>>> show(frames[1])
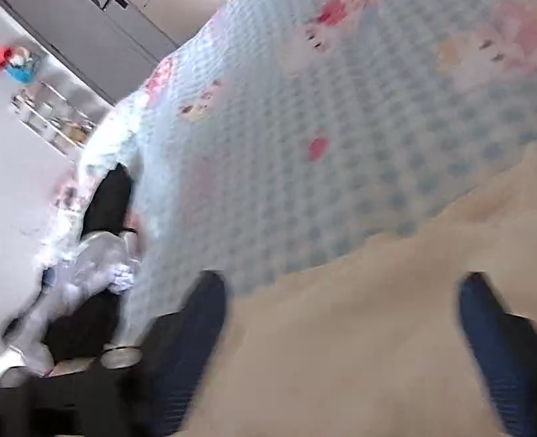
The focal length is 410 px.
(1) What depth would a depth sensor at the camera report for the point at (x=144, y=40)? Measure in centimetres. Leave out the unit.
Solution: 272.1
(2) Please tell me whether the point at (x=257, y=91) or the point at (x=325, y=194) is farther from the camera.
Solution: point at (x=257, y=91)
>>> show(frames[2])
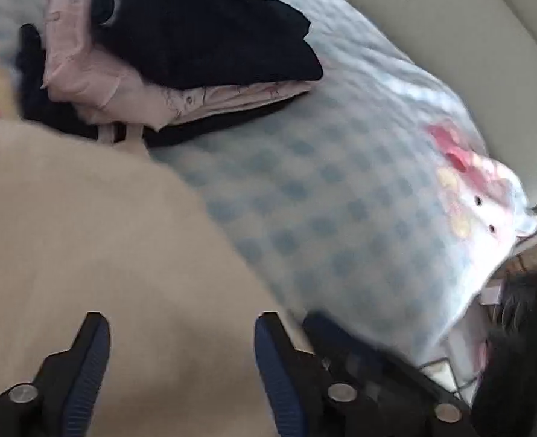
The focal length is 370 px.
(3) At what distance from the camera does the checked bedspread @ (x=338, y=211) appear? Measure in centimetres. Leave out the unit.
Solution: 27.5
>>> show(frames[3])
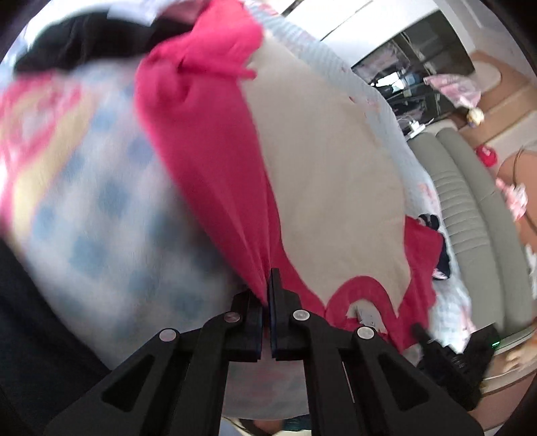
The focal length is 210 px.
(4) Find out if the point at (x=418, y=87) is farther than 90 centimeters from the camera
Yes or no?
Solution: Yes.
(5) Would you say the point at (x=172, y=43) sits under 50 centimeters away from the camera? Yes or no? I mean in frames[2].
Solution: Yes.
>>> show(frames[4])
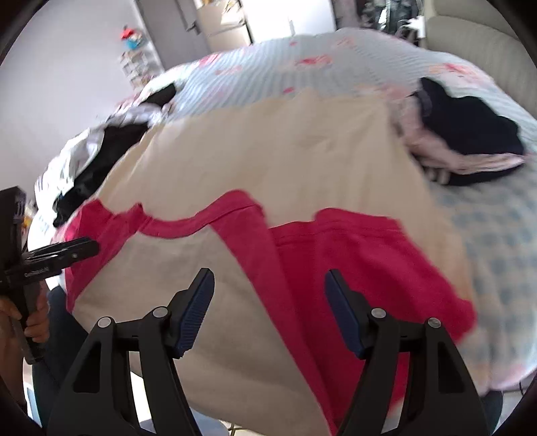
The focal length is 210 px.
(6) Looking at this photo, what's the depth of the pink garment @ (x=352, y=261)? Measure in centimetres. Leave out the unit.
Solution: 14.6
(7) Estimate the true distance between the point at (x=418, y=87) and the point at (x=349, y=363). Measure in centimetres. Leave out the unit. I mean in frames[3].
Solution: 252.1
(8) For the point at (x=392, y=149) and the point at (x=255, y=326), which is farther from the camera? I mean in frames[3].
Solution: point at (x=392, y=149)
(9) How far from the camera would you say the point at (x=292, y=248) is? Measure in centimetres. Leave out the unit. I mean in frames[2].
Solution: 24.5
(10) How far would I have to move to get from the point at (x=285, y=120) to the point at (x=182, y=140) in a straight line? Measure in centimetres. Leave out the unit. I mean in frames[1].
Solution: 32.9
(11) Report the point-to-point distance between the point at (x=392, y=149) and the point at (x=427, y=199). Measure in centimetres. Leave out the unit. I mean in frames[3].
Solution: 25.0
